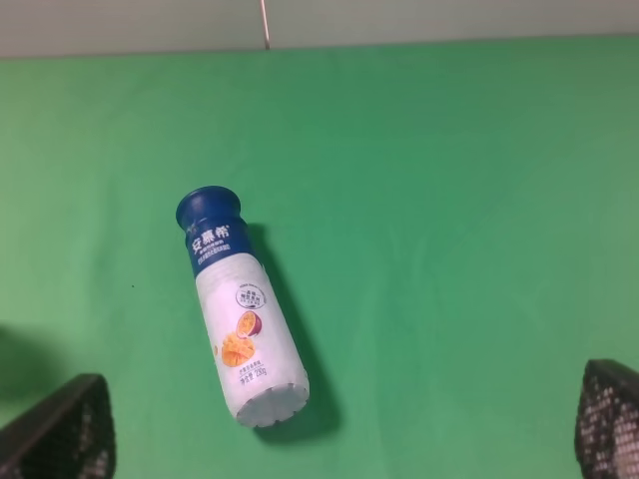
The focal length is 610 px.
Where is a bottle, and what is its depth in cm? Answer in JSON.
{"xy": [261, 369], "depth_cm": 35.0}
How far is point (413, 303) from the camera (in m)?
0.434
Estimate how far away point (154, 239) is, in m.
0.479
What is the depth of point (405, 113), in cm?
57.9
